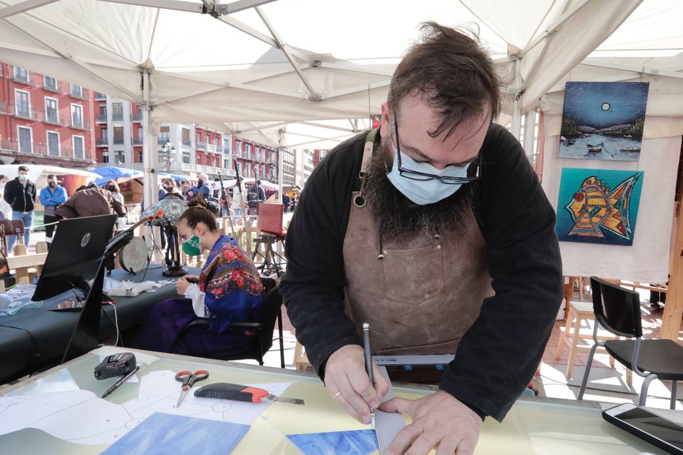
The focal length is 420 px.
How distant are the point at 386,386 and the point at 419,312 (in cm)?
43

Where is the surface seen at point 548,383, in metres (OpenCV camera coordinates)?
(1.76, 1.33, 3.38)

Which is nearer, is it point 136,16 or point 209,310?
point 209,310

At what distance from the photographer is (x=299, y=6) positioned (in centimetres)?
407

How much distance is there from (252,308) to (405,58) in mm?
2203

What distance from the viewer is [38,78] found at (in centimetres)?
2962

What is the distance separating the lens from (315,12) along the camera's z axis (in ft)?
13.5

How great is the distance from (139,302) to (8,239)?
23.9 feet

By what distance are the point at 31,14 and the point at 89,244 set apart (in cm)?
307

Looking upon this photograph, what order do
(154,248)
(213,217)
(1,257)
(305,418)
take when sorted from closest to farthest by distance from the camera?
1. (305,418)
2. (1,257)
3. (213,217)
4. (154,248)

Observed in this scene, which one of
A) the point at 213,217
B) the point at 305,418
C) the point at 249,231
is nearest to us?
the point at 305,418

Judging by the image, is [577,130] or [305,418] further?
[577,130]

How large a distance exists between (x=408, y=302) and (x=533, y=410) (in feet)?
1.58

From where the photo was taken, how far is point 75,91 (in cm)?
3303

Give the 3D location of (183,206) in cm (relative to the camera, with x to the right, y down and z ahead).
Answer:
(-134, -17, 364)

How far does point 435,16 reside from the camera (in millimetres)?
4029

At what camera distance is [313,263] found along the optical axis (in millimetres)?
1278

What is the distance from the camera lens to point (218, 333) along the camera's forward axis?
2872 mm

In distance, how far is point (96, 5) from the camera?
158 inches

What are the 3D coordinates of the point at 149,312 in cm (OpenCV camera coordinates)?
(-137, 62, 303)

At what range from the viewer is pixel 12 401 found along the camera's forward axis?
1.14 meters

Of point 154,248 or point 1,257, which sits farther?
point 154,248

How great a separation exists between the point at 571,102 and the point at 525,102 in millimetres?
359
